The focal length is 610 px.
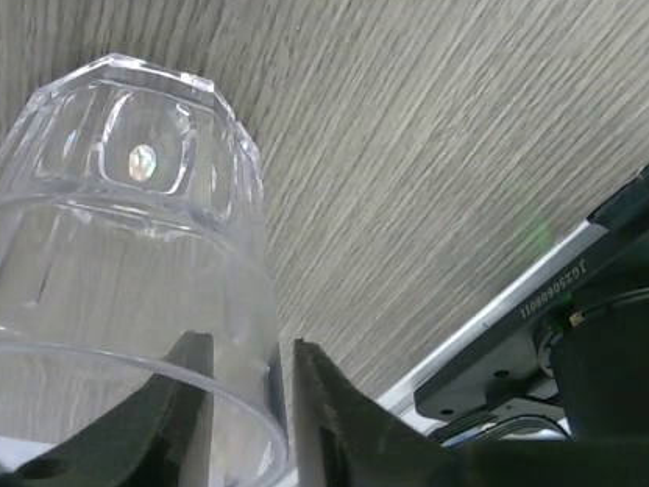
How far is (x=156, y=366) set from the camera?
0.336ft

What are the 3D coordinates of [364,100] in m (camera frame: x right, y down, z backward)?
(0.010, -0.038, -0.166)

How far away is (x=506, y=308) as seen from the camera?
0.244 m

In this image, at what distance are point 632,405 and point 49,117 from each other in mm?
184

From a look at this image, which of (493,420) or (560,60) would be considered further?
(493,420)

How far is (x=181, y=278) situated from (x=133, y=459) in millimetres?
52

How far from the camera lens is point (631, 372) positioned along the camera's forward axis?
0.647 feet

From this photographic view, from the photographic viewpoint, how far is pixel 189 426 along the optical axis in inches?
3.57

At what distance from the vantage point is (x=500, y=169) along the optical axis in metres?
0.186

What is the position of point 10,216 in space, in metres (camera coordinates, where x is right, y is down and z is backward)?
(-0.062, -0.005, -0.115)

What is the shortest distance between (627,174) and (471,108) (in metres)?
0.057

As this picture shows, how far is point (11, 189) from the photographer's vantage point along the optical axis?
0.397 ft

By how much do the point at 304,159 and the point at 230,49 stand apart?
4.1cm

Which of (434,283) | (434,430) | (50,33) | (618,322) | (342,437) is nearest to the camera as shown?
(342,437)

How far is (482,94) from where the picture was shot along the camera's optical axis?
0.545ft

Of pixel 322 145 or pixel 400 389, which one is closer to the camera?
pixel 322 145

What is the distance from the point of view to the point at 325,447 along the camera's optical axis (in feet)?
0.267
